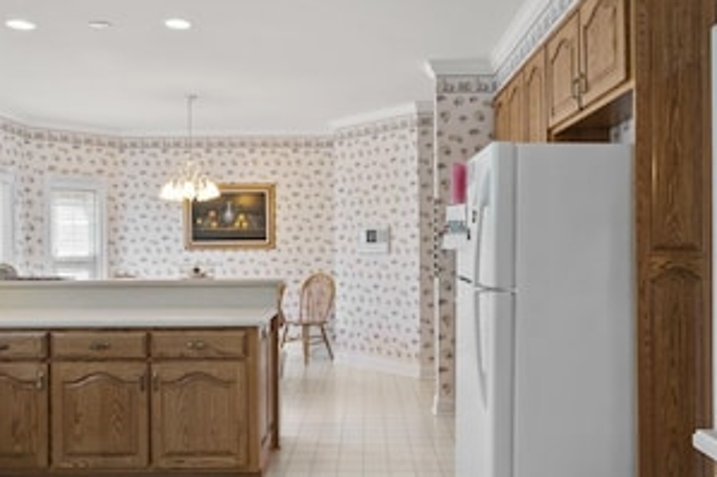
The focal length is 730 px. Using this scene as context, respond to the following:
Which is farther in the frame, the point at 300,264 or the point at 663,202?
the point at 300,264

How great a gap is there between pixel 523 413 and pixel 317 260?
18.6ft

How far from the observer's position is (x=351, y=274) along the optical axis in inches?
300

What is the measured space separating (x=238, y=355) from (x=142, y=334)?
503mm

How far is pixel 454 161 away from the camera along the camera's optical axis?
17.7 ft

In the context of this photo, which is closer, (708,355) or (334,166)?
(708,355)

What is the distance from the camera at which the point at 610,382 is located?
2650 mm

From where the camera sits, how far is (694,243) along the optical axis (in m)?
2.56

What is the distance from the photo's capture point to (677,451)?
8.47ft

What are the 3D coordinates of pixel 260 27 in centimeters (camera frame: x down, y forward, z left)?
(-126, 435, 59)

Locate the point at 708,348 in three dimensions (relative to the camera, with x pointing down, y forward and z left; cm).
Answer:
(39, 256, -122)

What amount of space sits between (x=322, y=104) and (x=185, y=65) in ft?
5.70

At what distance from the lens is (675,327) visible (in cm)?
258

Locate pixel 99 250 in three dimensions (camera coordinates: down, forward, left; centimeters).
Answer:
(13, 809, 287)

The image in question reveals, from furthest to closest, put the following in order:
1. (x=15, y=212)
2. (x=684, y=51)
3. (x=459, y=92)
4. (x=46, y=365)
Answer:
1. (x=15, y=212)
2. (x=459, y=92)
3. (x=46, y=365)
4. (x=684, y=51)

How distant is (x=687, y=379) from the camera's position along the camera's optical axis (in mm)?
2574

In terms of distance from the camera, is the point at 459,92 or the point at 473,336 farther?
the point at 459,92

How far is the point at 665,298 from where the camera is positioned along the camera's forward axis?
2.58 metres

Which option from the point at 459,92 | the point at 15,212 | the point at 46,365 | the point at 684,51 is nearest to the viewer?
the point at 684,51

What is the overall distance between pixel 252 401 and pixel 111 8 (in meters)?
2.25

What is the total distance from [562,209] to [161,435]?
7.70 ft

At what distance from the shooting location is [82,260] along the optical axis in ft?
26.0

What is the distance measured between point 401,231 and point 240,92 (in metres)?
2.01
